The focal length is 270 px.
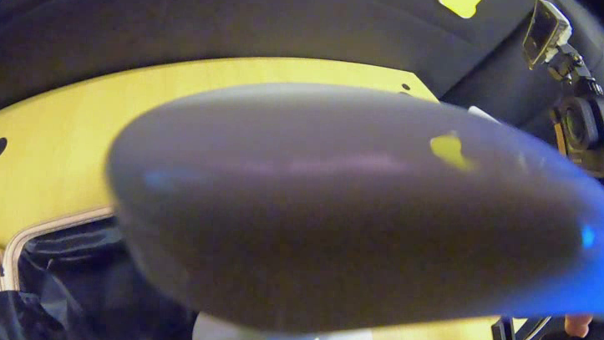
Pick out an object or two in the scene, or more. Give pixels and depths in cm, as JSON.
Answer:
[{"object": "yellow wooden counter", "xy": [63, 135], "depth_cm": 30.2}]

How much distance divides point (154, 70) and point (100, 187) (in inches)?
10.90

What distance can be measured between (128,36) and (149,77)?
4.61 inches

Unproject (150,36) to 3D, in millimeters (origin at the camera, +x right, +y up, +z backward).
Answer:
(-229, 258, -331)

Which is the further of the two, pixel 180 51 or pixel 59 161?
pixel 180 51

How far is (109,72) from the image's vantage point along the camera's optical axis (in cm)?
37.4

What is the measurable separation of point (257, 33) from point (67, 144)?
37.6 centimetres

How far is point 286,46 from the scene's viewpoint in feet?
1.597

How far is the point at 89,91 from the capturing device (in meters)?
0.358

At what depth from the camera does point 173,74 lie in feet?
1.407

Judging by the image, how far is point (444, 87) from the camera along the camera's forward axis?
80.1 cm

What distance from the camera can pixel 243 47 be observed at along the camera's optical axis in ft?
1.490

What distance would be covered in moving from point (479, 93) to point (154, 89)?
92.4 centimetres

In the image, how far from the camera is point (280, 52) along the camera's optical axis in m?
0.506

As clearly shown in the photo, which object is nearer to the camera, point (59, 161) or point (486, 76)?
point (59, 161)

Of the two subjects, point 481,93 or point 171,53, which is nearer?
point 171,53

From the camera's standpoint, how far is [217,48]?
0.433 metres

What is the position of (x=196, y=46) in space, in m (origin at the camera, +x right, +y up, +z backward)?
(-0.176, 0.258, -0.407)
